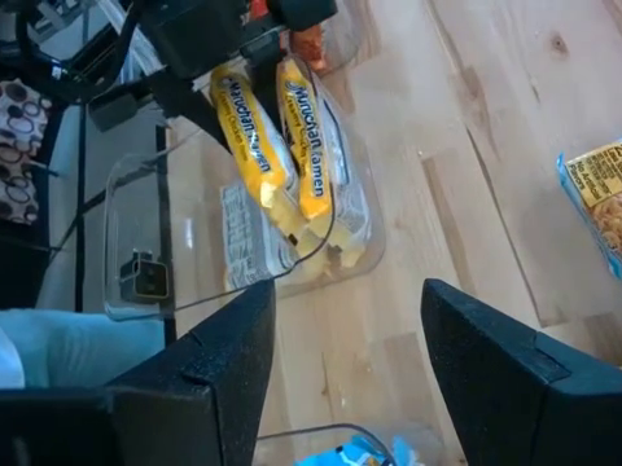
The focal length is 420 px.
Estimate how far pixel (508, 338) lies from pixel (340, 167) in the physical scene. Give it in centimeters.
22.6
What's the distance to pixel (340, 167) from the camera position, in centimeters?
28.9
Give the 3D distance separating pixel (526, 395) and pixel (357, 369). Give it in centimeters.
29.7
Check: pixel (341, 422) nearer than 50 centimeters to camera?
yes
